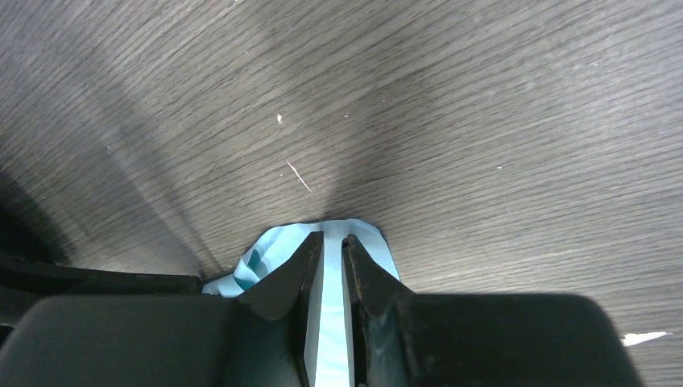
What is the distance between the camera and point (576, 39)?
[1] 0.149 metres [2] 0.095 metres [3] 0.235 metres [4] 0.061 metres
2
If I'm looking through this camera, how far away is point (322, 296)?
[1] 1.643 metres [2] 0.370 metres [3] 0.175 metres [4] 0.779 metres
3
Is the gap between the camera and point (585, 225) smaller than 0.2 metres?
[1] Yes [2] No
1
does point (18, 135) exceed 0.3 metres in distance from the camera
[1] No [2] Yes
1
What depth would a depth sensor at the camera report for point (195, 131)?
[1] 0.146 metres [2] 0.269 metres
1
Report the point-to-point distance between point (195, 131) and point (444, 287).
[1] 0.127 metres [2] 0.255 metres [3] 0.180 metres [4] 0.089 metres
1
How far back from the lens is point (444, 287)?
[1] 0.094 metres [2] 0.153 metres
2
